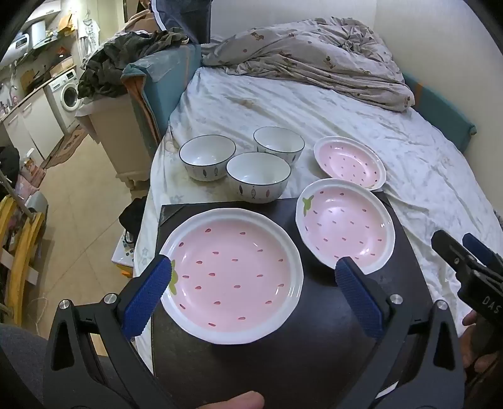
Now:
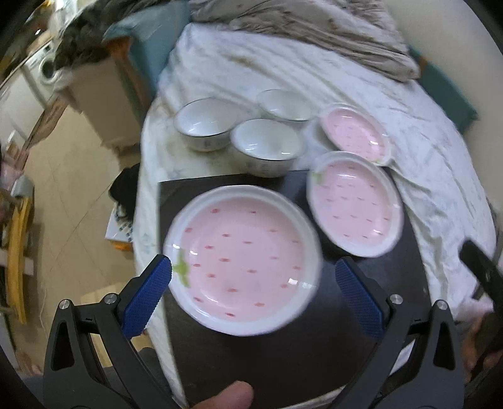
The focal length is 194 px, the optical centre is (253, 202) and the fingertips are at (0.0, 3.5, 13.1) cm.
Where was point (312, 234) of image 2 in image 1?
[299, 254]
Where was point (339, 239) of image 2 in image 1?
[329, 260]
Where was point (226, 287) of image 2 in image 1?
[211, 299]
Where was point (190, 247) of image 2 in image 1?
[181, 260]
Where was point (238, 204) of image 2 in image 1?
[229, 225]
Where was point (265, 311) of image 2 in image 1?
[247, 324]
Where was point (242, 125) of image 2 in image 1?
[237, 157]
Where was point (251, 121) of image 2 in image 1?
[246, 154]
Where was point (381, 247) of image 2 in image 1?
[374, 267]
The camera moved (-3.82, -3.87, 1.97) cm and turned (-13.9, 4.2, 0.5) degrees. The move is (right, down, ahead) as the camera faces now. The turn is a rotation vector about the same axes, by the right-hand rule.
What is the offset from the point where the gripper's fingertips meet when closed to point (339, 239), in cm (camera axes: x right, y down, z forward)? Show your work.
In image 1: (329, 260)
Lens distortion: small
With the camera's turn undone = (329, 260) rotated by (13.9, -4.2, -0.5) degrees = (311, 210)
Shift in y = 210 - 239 = -29 px
Pixels from centre = 210 - 202 = 8 px
Depth = (focal length * move down - pixels from centre * move ahead) / shift = (194 * (-3.87) - 8 * 1.97) / (-29) = (-750.78 - 15.76) / (-29) = -766.54 / (-29) = 26.4 cm
Right of the camera: about 12.9 cm
Down from the camera: about 5.6 cm
Offset = (right, down, depth) - fingertips = (12.9, 5.6, 26.4) - (0.0, 3.5, 13.1) = (12.9, 2.1, 13.3) cm
If I closed now, would that point be between the fingertips? no
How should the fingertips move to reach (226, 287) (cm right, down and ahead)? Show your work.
In image 1: (211, 299)
Lens distortion: too large to triangulate
Depth: about 23.5 cm
Right of the camera: about -3.4 cm
Down from the camera: about 11.1 cm
Offset = (right, down, depth) - fingertips = (-3.4, 11.1, 23.5) - (0.0, 3.5, 13.1) = (-3.4, 7.6, 10.4) cm
If I closed now, would that point be between the fingertips? no
